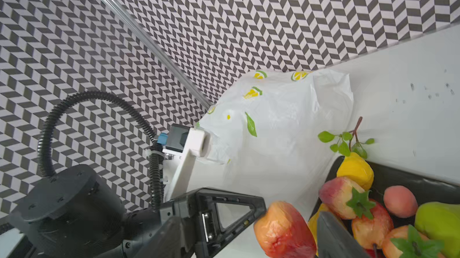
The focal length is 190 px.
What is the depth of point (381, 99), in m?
0.41
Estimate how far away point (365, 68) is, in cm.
49.0
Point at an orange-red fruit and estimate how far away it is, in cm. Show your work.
Pixel: (284, 231)
Edge pixels: (263, 251), (306, 222)
Apparent span = √((306 - 263)² + (251 - 222)²) = 52 px
True span ≈ 5.6 cm
Distance from the camera = focal length × true span / apparent span = 190 × 5.6 / 52 = 20.5 cm
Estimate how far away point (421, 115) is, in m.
0.35
